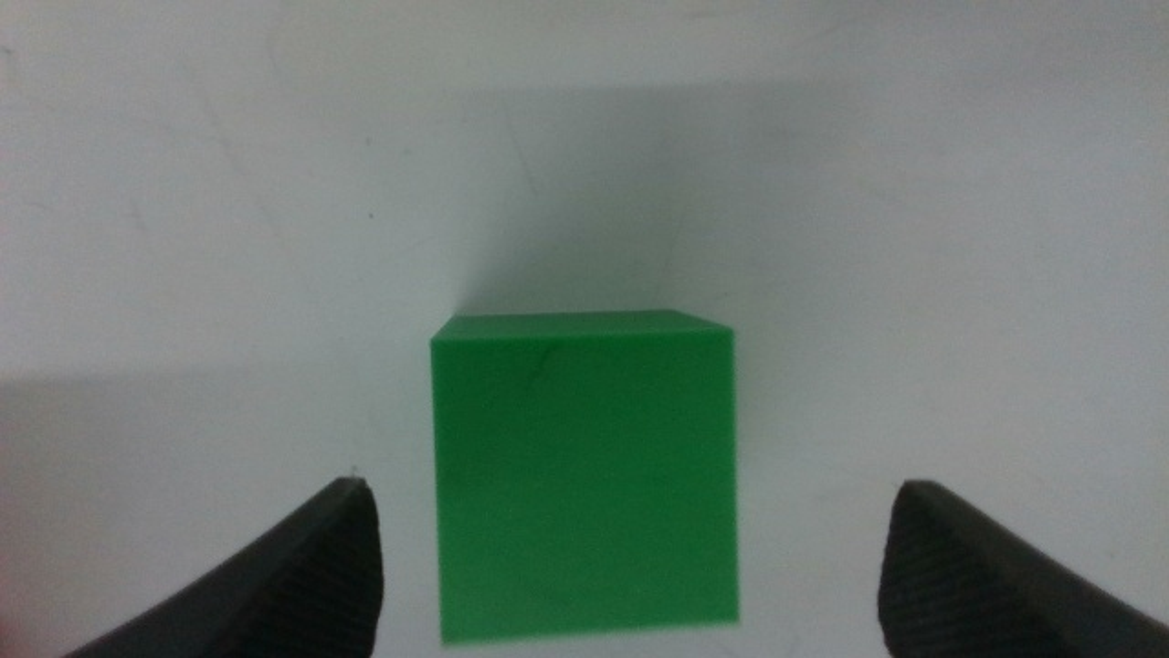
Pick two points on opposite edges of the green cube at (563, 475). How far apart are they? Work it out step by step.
Physical size ~ 5.3 cm
Opposite edges: (438, 480), (733, 469)
Size in pixels = sqrt((733 - 438)**2 + (480 - 469)**2) = 295 px
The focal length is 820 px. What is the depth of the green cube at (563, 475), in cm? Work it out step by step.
Depth = focal length * physical size / size in pixels = 820 * 5.3 / 295 = 14.7 cm
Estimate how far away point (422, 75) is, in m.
0.169
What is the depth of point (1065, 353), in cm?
19.1
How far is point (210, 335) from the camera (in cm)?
17.0
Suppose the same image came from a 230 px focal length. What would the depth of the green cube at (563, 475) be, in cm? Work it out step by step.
Depth = focal length * physical size / size in pixels = 230 * 5.3 / 295 = 4.1 cm
